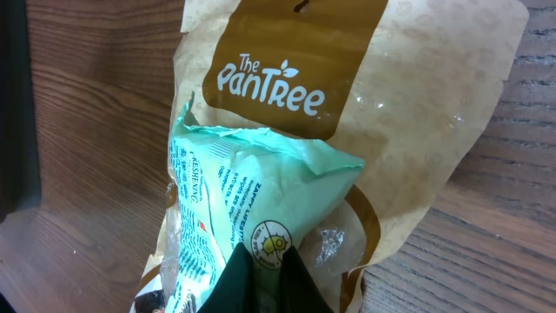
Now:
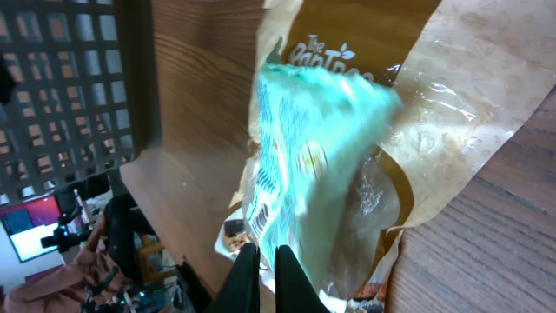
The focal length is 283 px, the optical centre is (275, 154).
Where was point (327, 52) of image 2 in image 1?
[264, 71]
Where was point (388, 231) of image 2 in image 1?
[349, 274]
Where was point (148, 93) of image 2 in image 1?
[21, 139]
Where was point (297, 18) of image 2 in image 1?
[224, 38]
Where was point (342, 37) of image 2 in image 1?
[281, 54]
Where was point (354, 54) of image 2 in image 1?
[297, 71]
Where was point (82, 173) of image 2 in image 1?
out of view
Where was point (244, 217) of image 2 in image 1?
[163, 286]
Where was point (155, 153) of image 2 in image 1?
[30, 215]
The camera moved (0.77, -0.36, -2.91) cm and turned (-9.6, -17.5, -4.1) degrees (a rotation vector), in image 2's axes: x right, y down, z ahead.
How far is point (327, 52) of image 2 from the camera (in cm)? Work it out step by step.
In image 1: (264, 71)
Lens distortion: small
Corrected for the turn = (264, 71) rotated by (9.6, 17.5, 4.1) degrees = (363, 14)
Disparity in y = 14 - 52 = -38 px
Pixels from centre = 14 - 154 = -140 px
Depth = (focal length * move down - pixels from centre * move ahead) / disparity = (283 * (-0.36) - (-140) * (-2.91)) / (-38) = (-101.88 - 407.4) / (-38) = -509.28 / (-38) = 13.4 cm
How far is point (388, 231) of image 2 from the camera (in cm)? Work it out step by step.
In image 1: (349, 274)
Lens distortion: small
Corrected for the turn = (349, 274) rotated by (9.6, 17.5, 4.1) degrees = (436, 241)
Disparity in x = 436 - 388 = 48 px
Pixels from centre = 436 - 275 = 161 px
Depth = (focal length * move right - pixels from centre * move ahead) / disparity = (283 * 0.77 - 161 * (-2.91)) / 48 = (217.91 - (-468.51)) / 48 = 686.42 / 48 = 14.3 cm
